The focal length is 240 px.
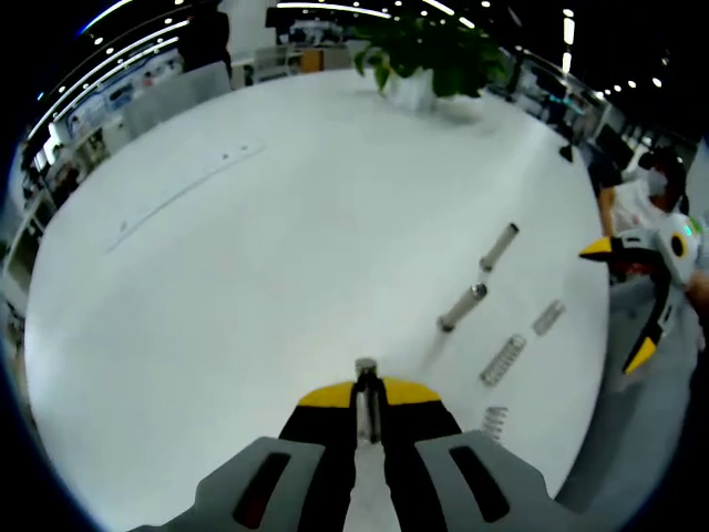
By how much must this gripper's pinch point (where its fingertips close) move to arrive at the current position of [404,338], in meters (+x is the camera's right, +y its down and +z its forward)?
(0.029, -0.008, 0.053)

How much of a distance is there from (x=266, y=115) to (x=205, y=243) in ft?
1.200

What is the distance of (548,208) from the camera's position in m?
0.305

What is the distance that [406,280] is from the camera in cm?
19.8

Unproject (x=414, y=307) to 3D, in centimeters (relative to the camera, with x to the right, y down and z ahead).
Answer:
(4.3, 2.9, 18.4)

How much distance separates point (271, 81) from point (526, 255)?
39.56 inches

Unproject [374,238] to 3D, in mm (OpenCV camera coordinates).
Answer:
(13, -30, 220)

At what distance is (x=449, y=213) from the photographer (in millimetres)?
254

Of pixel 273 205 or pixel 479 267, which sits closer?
pixel 479 267

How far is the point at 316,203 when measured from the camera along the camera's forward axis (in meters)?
0.241

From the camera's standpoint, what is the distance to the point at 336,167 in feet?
0.927

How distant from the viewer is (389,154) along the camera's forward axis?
0.315 metres

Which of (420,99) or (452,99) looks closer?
(420,99)

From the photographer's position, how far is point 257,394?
0.444ft

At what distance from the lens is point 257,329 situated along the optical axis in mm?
161

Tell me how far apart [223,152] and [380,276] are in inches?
12.99

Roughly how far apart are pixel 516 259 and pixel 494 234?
0.040 meters

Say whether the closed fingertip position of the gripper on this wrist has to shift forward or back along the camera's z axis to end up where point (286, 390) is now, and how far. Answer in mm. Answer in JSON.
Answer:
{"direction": "forward", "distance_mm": 24}

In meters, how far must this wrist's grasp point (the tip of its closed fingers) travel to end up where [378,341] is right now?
0.052

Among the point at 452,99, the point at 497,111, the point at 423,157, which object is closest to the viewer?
the point at 423,157

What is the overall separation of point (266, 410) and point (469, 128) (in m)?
0.649

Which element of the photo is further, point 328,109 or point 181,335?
point 328,109

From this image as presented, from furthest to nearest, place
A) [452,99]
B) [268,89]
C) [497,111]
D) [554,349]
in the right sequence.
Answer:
[497,111], [452,99], [268,89], [554,349]

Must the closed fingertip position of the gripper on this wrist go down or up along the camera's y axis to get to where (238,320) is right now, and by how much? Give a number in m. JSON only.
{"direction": "up", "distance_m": 0.020}

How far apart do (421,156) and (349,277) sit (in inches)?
9.67

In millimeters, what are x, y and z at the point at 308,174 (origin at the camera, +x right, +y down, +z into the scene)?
(-66, -120, 271)

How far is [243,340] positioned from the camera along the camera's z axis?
15.5 centimetres
